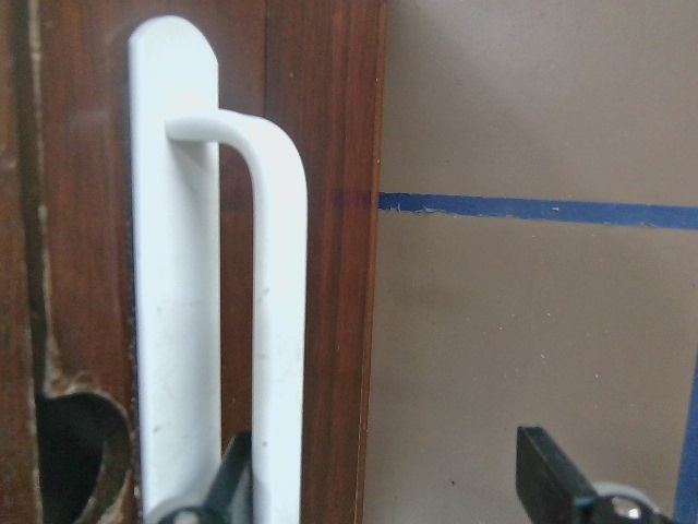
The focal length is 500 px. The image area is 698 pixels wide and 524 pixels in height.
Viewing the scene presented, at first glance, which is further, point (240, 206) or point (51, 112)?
point (240, 206)

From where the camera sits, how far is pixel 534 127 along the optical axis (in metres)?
0.240

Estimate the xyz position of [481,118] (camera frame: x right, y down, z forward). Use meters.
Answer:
(0.062, -0.069, 0.249)

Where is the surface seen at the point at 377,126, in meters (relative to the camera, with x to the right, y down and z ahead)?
(0.012, -0.069, 0.262)

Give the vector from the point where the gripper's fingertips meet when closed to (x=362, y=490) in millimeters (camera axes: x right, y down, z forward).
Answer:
(-7, 77, 139)

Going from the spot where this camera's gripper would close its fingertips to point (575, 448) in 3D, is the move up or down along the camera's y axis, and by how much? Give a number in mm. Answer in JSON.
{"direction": "down", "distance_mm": 34}

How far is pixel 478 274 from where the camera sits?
0.259 metres

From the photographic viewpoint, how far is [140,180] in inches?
4.58

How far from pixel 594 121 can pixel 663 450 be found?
0.510 ft

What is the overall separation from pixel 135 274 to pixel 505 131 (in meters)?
0.189

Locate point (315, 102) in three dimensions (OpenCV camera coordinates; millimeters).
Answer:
(-16, -61, 197)

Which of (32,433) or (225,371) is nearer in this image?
(32,433)

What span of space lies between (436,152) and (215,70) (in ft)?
0.492

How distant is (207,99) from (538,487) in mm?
134

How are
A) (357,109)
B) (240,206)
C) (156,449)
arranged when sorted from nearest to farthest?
(156,449) < (240,206) < (357,109)

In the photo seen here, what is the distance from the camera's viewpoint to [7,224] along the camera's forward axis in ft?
0.305

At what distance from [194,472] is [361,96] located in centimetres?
17.4

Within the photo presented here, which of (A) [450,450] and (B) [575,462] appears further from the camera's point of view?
(A) [450,450]

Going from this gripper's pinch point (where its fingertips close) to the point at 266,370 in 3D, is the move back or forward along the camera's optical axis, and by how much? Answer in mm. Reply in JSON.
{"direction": "back", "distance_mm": 40}

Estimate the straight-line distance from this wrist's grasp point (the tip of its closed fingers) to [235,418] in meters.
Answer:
0.050

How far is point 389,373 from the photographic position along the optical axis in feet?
0.938

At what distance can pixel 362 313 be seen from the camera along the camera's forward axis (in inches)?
10.62

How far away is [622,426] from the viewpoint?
240 mm

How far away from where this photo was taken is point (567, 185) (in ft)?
0.778

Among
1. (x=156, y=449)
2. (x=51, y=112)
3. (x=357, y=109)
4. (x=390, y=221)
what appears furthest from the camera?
(x=390, y=221)

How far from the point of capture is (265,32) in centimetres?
16.0

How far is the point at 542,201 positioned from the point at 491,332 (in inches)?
2.78
